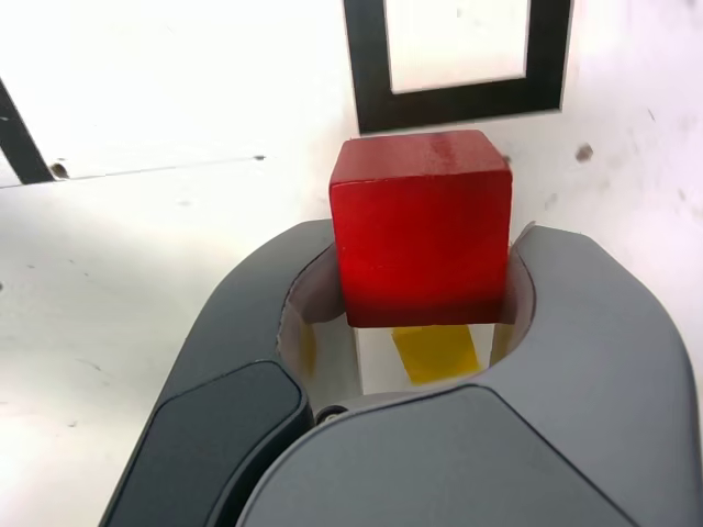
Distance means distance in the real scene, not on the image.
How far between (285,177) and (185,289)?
0.101 meters

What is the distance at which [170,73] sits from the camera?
20.3cm

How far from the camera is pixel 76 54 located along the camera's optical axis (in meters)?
0.200

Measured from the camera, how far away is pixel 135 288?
10.61 inches

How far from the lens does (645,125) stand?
206mm

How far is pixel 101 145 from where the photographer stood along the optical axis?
223 millimetres

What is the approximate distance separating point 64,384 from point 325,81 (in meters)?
0.294

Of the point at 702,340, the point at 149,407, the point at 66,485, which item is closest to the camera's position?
the point at 702,340

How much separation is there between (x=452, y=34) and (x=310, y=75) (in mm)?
66

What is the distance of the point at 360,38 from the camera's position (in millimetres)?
192

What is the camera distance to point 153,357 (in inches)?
11.83

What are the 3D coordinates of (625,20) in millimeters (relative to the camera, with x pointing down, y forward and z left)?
(-106, 184, -120)

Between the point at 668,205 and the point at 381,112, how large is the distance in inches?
6.36

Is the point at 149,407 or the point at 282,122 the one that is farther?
the point at 149,407

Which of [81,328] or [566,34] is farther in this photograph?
[81,328]

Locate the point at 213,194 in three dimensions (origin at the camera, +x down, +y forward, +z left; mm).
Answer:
(-38, 235, 74)

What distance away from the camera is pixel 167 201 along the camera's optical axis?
0.238m

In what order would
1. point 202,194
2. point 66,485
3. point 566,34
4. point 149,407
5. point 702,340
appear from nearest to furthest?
point 566,34, point 202,194, point 702,340, point 149,407, point 66,485

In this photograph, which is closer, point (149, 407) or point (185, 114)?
point (185, 114)

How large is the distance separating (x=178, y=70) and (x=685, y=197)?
26.6cm

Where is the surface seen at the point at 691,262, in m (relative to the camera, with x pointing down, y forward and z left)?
(-0.001, 0.244, -0.198)

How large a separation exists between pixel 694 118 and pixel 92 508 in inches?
21.78

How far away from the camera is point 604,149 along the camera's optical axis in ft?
0.699
